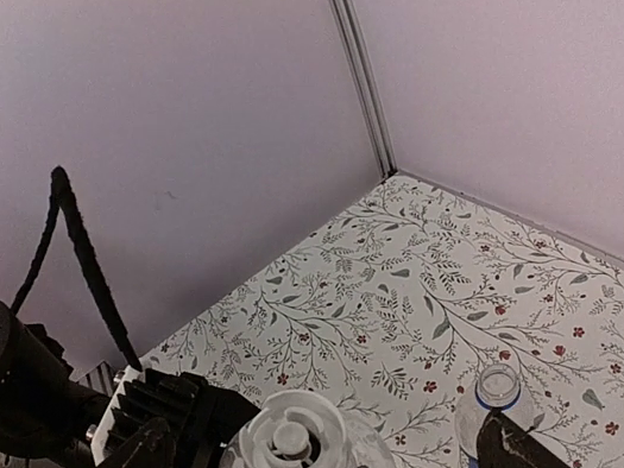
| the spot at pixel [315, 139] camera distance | 0.788 meters |
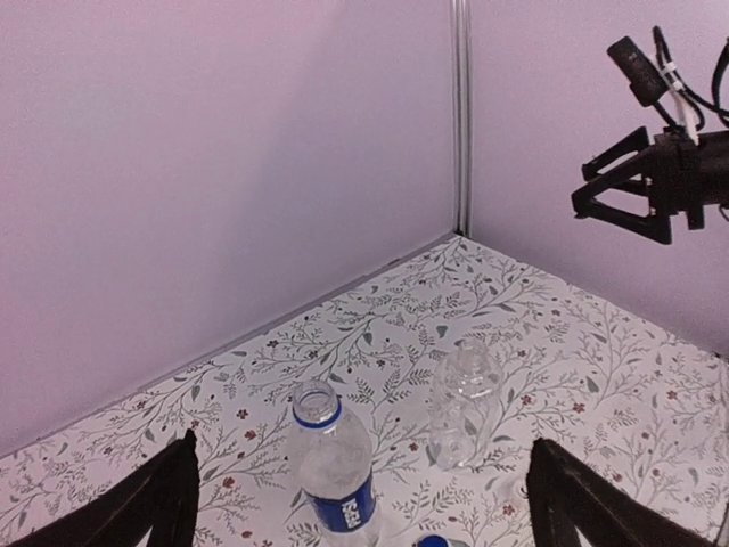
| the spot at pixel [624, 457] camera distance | 0.361 meters |
